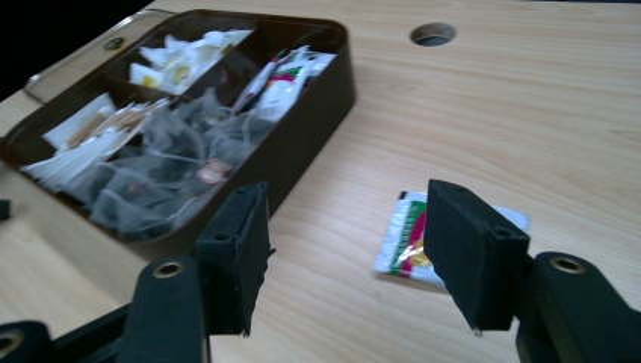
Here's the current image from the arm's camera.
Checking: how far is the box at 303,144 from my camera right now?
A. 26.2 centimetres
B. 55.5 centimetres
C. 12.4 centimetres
A. 26.2 centimetres
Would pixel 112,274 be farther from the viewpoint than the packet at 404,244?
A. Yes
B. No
A. Yes
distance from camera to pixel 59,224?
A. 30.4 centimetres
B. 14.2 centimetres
A. 30.4 centimetres
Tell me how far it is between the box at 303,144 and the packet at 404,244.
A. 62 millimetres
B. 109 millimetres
B. 109 millimetres
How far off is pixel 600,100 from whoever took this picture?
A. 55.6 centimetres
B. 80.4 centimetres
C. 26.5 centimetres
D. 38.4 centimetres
C. 26.5 centimetres
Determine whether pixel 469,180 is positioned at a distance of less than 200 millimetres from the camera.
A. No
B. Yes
A. No
